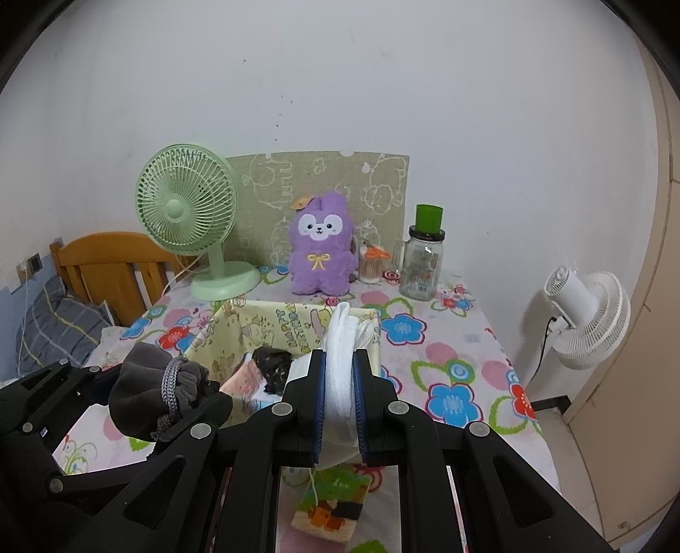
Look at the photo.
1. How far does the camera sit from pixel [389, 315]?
18.5 inches
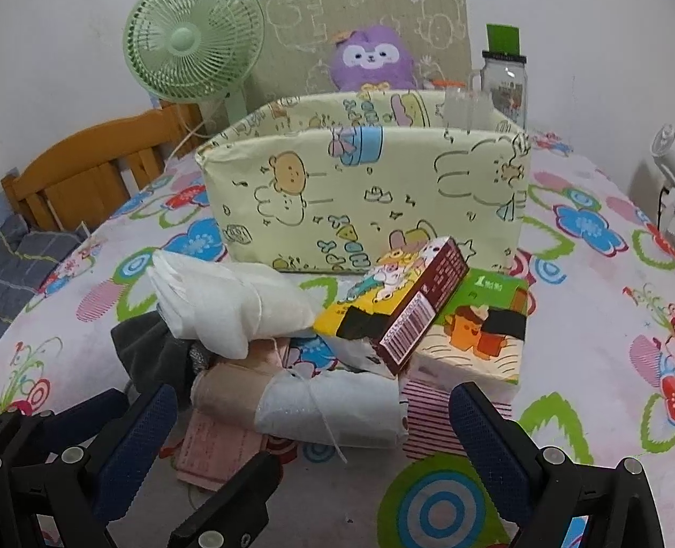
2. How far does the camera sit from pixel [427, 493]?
4.4 inches
